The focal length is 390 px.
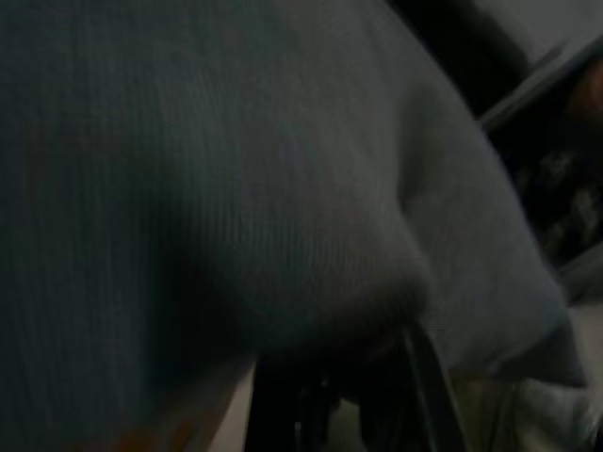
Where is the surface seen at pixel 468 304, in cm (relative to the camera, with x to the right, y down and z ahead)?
(4.3, 2.1, 10.1)

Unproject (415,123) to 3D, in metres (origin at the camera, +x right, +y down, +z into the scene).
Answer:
(0.029, -0.027, 0.102)

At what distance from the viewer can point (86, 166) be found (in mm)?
50

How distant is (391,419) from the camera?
2.54 inches

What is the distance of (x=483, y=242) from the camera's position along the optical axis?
10.2cm

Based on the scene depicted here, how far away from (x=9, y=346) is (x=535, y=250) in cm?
12.6

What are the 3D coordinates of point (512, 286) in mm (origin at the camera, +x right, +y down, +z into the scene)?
(58, 17, 107)

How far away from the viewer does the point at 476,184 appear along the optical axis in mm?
102

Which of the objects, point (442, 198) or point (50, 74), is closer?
point (50, 74)

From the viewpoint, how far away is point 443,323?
9.8 cm

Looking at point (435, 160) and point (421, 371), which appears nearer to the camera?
point (421, 371)

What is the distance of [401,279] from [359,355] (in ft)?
0.055

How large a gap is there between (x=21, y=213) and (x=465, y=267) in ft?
0.312

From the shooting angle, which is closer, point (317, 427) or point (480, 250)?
point (317, 427)

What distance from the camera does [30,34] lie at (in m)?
0.051

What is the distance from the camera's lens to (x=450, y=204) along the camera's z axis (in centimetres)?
10.0

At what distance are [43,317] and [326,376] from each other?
0.141 ft

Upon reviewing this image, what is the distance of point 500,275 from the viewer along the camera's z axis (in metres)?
0.105

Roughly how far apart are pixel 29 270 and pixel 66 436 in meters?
0.026

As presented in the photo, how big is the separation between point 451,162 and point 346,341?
60 millimetres

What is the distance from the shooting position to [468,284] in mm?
101
